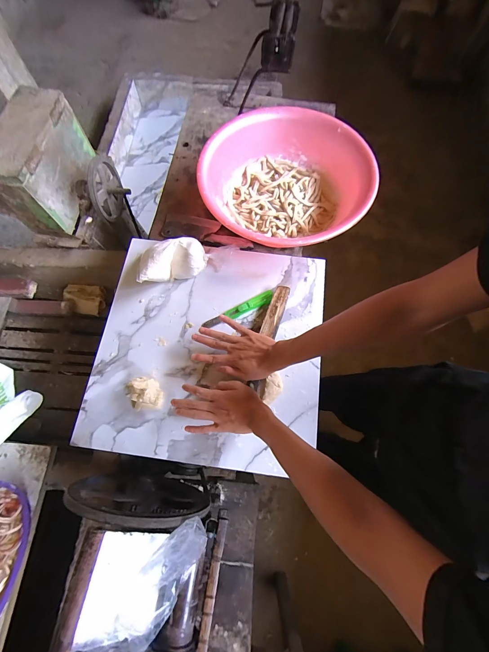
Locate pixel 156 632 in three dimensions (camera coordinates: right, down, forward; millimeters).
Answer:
(-137, 478, 420)

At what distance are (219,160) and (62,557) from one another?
154.3 cm

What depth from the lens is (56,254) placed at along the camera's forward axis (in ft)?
3.10

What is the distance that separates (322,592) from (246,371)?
1.13m

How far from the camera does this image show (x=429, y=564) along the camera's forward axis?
0.21 m

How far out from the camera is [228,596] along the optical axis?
63.0 centimetres

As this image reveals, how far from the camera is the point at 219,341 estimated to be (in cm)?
56.1

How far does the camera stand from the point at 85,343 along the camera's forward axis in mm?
1004

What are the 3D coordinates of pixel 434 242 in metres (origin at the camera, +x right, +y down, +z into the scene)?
(1.196, -0.524, 1.694)

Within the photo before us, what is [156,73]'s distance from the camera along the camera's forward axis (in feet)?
6.33

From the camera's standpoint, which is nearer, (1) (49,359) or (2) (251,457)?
(2) (251,457)

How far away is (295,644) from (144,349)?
3.074 feet

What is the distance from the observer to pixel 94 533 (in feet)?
1.36

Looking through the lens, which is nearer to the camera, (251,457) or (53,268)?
(251,457)

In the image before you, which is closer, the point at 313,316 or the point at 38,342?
the point at 313,316

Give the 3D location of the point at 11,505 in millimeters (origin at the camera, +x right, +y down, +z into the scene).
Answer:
(-550, 423, 637)

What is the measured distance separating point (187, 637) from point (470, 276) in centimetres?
66.4

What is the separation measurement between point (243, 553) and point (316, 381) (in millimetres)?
472

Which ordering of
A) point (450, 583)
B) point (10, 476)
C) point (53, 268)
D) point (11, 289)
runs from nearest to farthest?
point (450, 583) → point (10, 476) → point (11, 289) → point (53, 268)

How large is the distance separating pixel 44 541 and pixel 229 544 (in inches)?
33.89

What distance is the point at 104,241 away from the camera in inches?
39.61

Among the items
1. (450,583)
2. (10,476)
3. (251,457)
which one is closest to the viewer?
(450,583)

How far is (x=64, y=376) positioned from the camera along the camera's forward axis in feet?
3.19
